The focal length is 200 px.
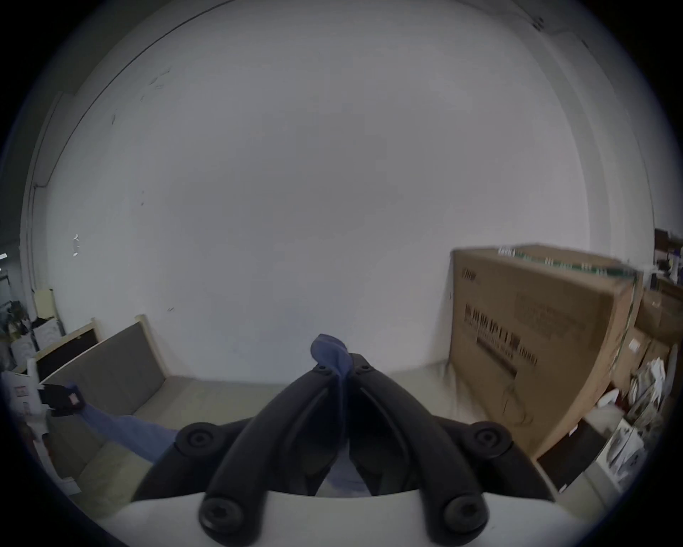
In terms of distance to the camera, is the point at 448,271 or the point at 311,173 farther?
the point at 448,271

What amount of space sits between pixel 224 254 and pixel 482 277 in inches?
35.17

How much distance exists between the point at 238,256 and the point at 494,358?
0.927 metres

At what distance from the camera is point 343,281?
2.338 ft

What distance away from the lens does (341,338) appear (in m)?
0.757

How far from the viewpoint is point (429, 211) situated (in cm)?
66.5

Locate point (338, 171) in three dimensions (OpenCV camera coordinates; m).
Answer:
(-0.011, -0.350, 0.639)

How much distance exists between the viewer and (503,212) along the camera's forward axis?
25.92 inches

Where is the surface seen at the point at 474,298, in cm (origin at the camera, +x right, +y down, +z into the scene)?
(44.0, 8.3, 57.5)

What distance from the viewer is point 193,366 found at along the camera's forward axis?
2.590ft

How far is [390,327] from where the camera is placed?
0.751 meters

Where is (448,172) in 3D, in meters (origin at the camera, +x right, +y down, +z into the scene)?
(0.406, -0.381, 0.635)

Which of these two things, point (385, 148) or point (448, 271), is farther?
point (448, 271)

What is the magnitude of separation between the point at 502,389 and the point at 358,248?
2.138 ft

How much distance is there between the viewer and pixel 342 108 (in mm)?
589

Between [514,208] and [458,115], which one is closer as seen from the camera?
[458,115]

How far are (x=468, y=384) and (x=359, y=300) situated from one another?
21.18 inches

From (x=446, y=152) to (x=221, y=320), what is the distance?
44.37 inches

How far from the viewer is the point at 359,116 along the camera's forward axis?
0.596 metres

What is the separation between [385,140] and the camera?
61.5 cm

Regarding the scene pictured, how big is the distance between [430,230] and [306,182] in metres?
0.475
